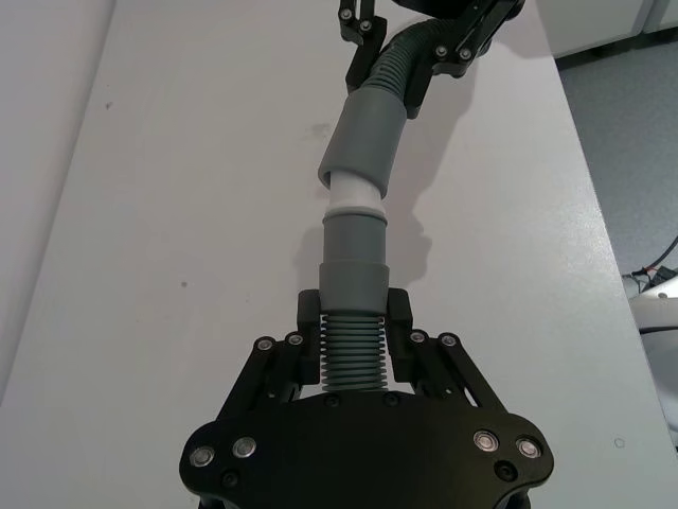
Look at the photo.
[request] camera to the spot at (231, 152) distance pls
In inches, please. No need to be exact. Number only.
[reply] 15
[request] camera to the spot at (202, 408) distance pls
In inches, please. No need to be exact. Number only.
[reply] 11
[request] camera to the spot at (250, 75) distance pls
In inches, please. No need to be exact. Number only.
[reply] 18
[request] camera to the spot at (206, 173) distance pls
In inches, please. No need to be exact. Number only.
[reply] 15
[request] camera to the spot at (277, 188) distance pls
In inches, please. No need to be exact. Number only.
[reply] 14
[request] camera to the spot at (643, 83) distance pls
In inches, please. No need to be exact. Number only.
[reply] 46
